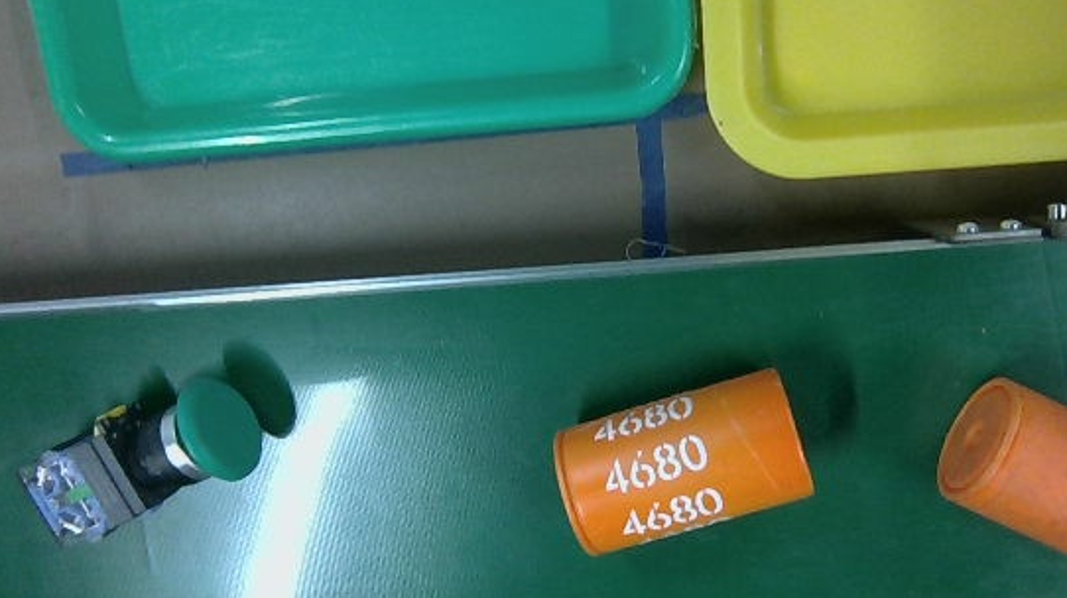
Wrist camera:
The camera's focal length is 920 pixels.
With x increasing to the right across the image, is the x-coordinate of the orange plastic cylinder at pixel (1028,463) greater than that of the green button at pixel (219,433)? Yes
If every pixel's y is replaced by the image height minus y, which side of the green button at pixel (219,433) does the orange plastic cylinder at pixel (1028,463) land on, left or right? Right
